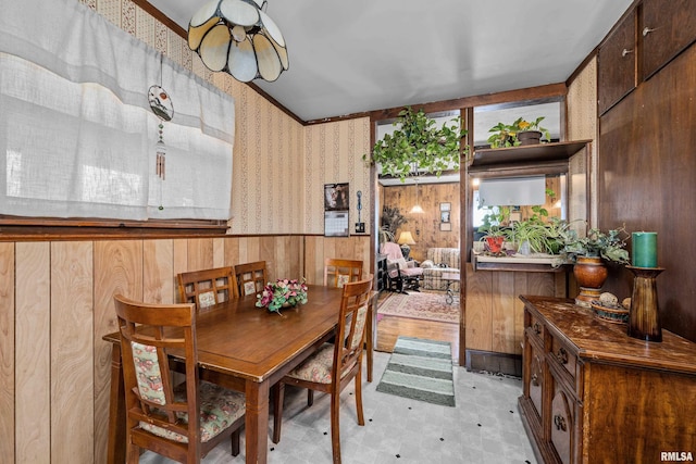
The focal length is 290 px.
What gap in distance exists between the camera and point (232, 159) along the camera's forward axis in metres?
2.32

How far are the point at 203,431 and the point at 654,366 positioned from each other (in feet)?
5.71

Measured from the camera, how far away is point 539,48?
2.11m

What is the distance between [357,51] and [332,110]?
3.41ft

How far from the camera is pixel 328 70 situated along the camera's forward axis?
7.93 feet

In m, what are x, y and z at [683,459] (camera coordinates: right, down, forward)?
(1.20, 0.81, 1.02)

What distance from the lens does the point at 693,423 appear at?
1012mm

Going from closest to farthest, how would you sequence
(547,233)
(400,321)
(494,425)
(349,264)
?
(494,425) → (547,233) → (349,264) → (400,321)

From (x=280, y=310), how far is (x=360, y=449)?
96cm

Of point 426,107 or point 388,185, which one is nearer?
point 426,107

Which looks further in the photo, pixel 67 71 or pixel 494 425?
pixel 494 425

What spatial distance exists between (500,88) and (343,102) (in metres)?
1.52

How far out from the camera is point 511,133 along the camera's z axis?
98.7 inches

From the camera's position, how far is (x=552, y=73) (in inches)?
95.8

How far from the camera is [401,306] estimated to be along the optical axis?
4.85 m

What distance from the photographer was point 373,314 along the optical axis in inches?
120

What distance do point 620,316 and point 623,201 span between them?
2.60ft

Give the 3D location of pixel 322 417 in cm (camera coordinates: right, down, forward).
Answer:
(-18, 130, 201)

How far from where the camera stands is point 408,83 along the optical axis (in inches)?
102

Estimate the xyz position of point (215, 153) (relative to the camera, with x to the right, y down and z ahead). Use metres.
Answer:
(-1.00, -0.59, 2.15)

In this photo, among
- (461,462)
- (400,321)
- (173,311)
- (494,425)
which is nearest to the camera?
(173,311)

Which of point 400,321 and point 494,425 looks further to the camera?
point 400,321

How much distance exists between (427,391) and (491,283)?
3.81ft
